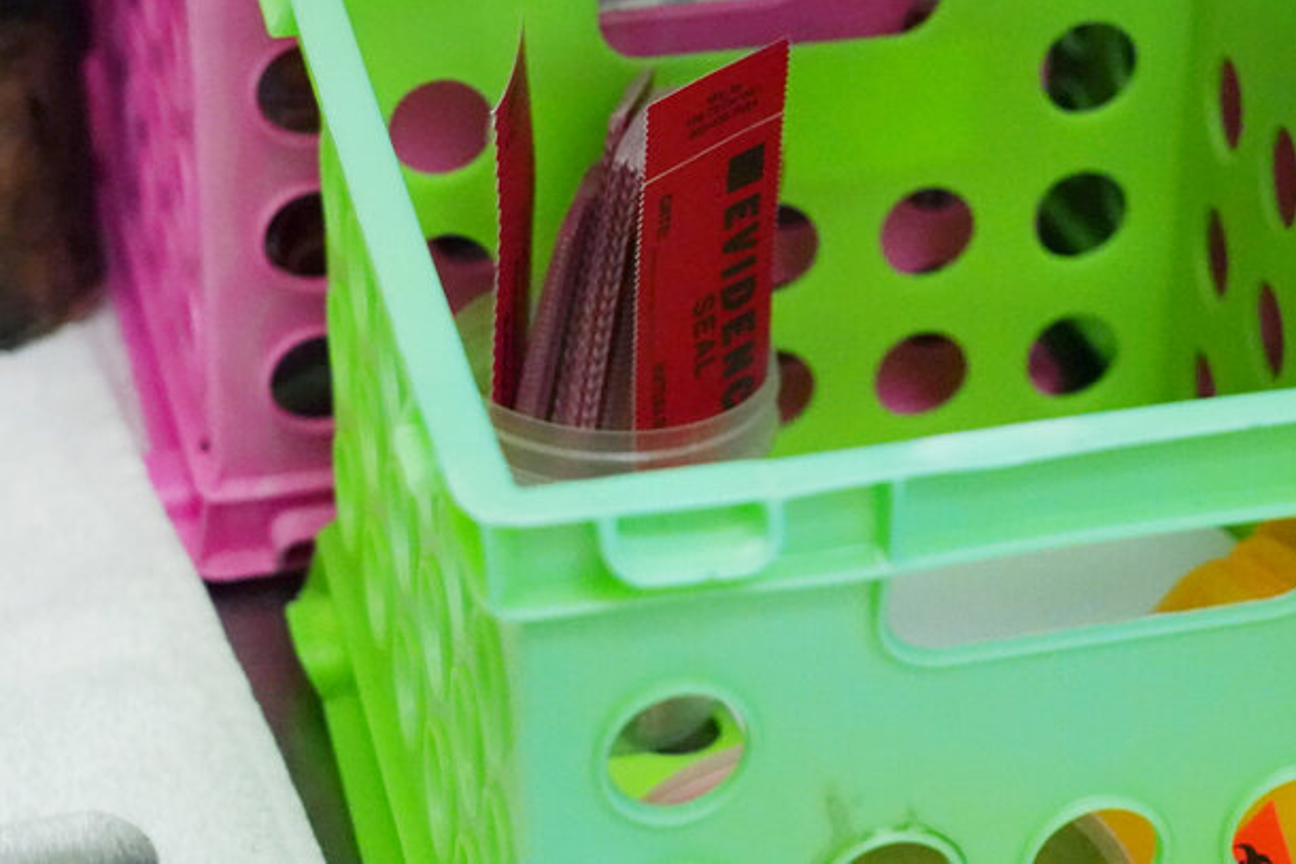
camera to the clear plastic cup longer than camera to the surface at x=918, y=213?
a: No b: Yes
a: No
I'm trying to figure out if the surface at x=1286, y=11 or the surface at x=103, y=96 is closer to the camera. Which?
a: the surface at x=103, y=96 b: the surface at x=1286, y=11
b: the surface at x=1286, y=11
Can you tell how far the surface at x=224, y=185 is from the camera?
a: 0.938 m b: 0.581 m c: 1.514 m
a: 0.938 m
How far is the surface at x=224, y=185 to the clear plastic cup near x=638, y=446?
a: 0.141 m b: 0.091 m
a: 0.141 m
